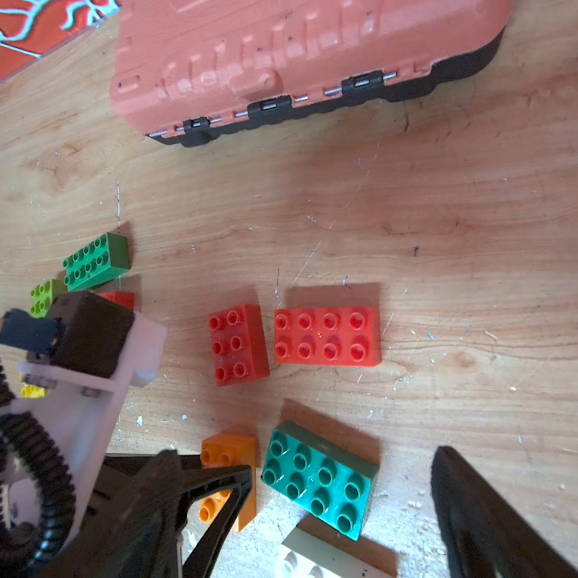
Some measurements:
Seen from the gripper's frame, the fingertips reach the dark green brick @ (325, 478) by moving 1 cm right, 8 cm down and 5 cm forward.
